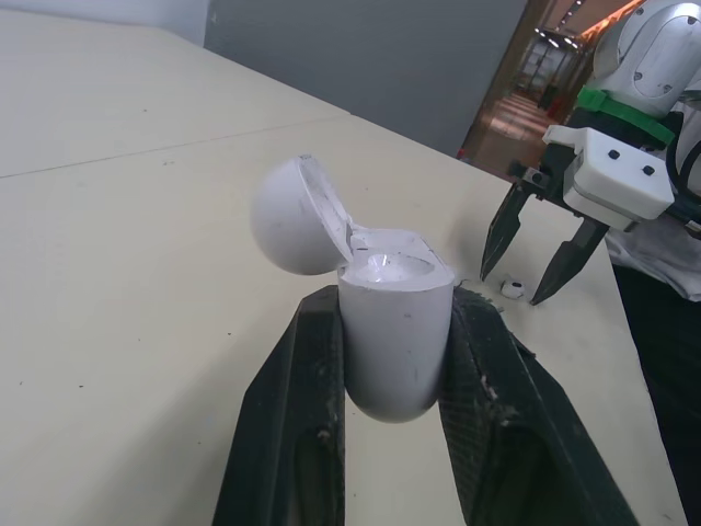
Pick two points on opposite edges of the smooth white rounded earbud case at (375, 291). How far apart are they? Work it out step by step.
Actual span ≈ 4.9 cm
Opposite edges: (295, 159), (438, 394)
Apparent span = √((438 - 295)² + (394 - 159)²) = 275 px
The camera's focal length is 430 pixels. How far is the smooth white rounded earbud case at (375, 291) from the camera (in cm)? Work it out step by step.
Depth = focal length · actual span / apparent span = 430 · 4.9 / 275 = 7.7 cm
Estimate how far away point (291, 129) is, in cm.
48.0
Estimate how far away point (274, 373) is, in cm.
6.5
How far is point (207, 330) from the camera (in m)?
0.19
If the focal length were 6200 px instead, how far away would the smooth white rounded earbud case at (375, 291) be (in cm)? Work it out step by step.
Depth = focal length · actual span / apparent span = 6200 · 4.9 / 275 = 110.5 cm
